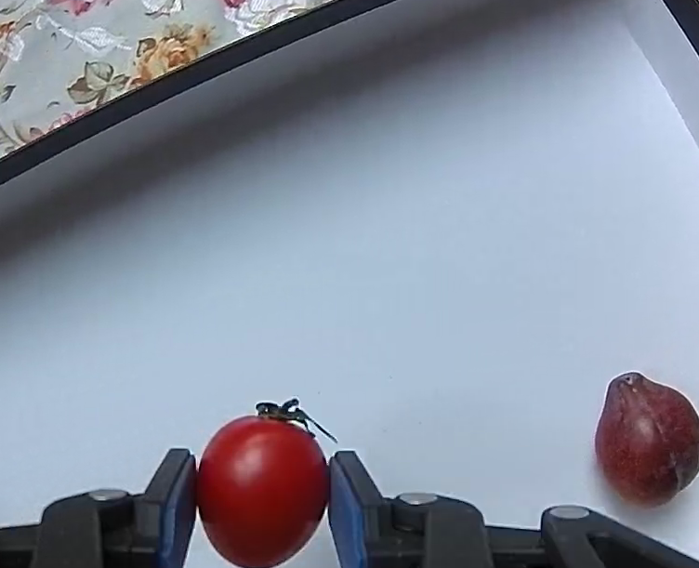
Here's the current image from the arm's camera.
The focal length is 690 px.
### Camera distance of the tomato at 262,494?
~12.7 centimeters

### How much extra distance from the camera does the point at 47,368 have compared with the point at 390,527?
~11.1 centimeters

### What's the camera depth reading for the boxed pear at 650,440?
~19.2 centimeters

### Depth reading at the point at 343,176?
~22.8 centimeters

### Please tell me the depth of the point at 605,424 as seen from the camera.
~20.6 centimeters

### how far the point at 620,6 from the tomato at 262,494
~22.4 centimeters

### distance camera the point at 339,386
~21.7 centimeters

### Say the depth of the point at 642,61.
~24.3 centimeters

